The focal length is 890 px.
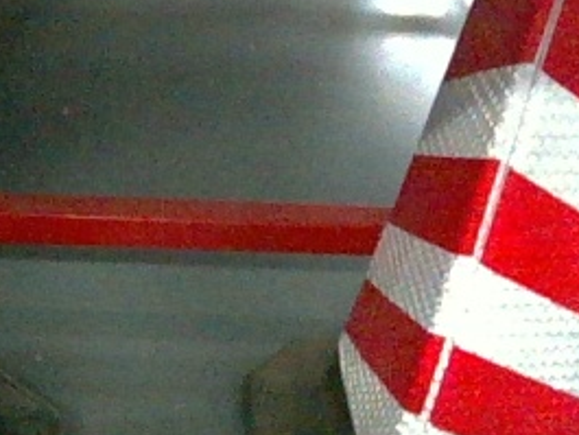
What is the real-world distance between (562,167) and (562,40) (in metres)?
0.079

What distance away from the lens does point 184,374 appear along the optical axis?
0.890m

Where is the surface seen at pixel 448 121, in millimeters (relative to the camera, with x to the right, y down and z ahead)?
(108, -67, 621)

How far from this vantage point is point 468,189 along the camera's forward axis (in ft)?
1.877

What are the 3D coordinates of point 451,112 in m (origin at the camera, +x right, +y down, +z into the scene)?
(0.109, -0.072, 0.619)

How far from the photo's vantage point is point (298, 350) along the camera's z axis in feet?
2.963

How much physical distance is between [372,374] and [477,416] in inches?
4.07

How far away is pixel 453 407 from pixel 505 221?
141mm

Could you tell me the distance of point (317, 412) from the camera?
83.2cm

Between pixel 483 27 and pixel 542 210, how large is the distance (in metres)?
0.124

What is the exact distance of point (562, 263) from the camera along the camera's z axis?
0.580 metres

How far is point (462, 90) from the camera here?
1.980 ft

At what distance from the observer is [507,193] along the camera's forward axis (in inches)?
21.84

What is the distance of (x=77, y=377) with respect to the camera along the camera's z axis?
34.20 inches

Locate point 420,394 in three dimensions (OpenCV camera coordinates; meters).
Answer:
(0.089, 0.122, 0.622)

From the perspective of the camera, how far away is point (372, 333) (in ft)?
2.376
